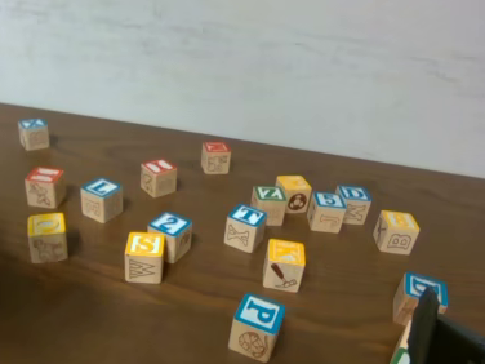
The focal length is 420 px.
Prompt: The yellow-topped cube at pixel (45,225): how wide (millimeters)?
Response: It's about 29mm across.

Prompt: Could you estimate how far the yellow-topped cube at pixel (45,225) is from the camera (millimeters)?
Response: That's 354mm.

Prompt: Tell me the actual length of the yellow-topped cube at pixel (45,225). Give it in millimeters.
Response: About 41mm, I think.

